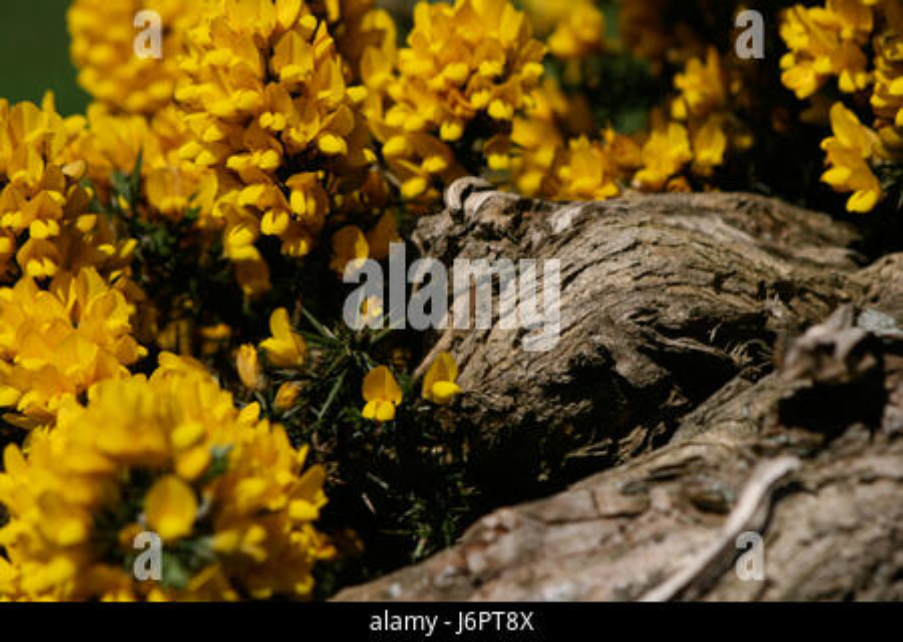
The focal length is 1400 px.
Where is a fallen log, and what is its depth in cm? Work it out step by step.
Pixel: (627, 319)
Endpoints: (446, 416), (851, 231)
Size in the image = sqrt((851 - 446)**2 + (416 - 231)**2) = 445 px
Actual size ~ 19.0 cm
Distance from the camera = focal length * actual size / size in the image = 1400 * 19.0 / 445 = 59.8 cm
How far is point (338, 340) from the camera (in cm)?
57.7
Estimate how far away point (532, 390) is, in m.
0.593
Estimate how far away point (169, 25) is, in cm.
81.7
